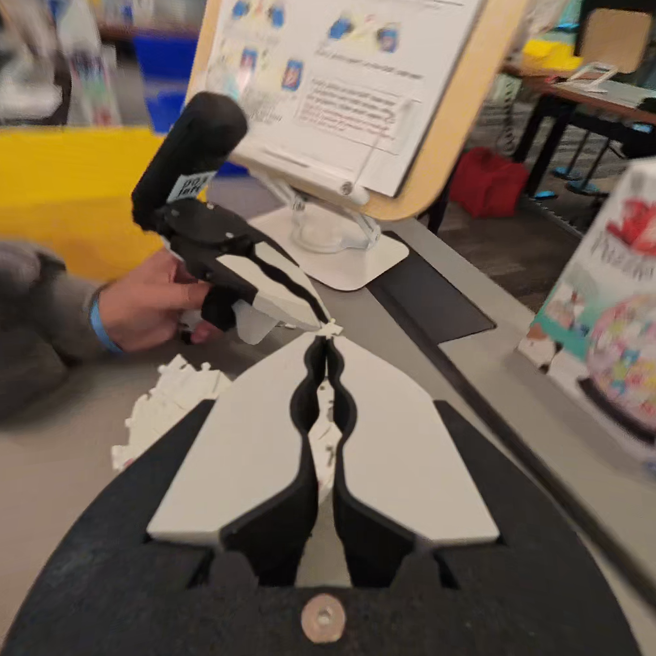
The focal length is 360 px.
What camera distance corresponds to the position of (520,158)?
2.697 metres

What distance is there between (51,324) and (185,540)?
1.038ft

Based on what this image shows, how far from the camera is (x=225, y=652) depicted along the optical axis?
41mm

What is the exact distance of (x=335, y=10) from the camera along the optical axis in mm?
383

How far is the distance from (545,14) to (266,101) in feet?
10.778

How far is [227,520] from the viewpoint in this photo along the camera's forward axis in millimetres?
61

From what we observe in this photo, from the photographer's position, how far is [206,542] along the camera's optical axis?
0.058 metres

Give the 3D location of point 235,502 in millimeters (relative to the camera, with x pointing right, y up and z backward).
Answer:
(-18, -33, -65)

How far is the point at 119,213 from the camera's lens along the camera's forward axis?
39.4 cm

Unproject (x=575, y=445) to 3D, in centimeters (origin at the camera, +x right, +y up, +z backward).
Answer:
(21.9, -10.6, -31.1)

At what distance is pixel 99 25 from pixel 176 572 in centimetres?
188.4

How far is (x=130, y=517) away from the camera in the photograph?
6.2 cm

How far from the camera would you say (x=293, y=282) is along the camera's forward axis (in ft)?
0.995

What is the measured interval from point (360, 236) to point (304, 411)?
1.644 ft

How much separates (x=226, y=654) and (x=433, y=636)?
0.088 feet

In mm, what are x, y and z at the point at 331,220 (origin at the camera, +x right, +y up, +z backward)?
(4, 166, -598)

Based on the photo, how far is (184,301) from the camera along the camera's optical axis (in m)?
0.298

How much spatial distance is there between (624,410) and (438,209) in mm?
1359
